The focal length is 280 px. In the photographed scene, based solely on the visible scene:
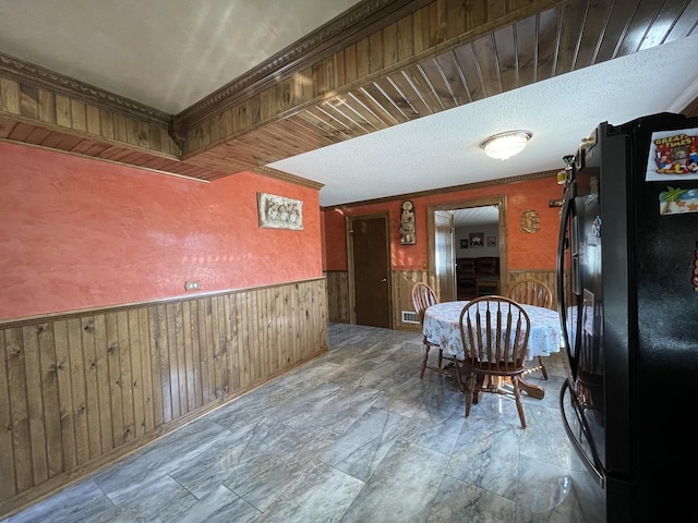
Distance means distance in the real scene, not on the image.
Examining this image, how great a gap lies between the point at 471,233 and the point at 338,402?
25.1 feet

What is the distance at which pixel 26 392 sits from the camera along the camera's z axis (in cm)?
160

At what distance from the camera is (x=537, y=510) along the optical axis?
1.40 meters

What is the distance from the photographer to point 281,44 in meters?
1.32

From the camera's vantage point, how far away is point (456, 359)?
2500 mm

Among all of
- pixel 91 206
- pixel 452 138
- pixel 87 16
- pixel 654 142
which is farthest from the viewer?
pixel 452 138

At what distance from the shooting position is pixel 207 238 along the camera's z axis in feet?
8.34

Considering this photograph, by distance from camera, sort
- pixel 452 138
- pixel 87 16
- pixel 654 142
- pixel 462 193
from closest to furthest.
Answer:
pixel 654 142
pixel 87 16
pixel 452 138
pixel 462 193

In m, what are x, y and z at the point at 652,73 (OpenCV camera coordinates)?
(1.72, -1.06, 1.60)

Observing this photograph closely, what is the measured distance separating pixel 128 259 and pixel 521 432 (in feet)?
10.1

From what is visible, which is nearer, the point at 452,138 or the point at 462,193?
the point at 452,138

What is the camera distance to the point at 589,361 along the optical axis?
0.94 metres

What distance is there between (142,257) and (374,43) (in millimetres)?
2094

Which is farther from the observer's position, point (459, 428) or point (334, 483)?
point (459, 428)

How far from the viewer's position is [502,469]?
1671mm

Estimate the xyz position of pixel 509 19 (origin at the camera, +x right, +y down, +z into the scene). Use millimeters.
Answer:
(528, -796, 926)

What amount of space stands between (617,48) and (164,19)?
1.78m

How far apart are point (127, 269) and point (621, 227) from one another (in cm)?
267

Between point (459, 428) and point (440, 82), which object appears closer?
point (440, 82)

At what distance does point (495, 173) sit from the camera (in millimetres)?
3656

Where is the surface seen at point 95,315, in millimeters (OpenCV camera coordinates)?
(-1671, 356, 1860)

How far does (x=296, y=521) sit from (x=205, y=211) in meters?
2.31

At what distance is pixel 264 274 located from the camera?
308 cm
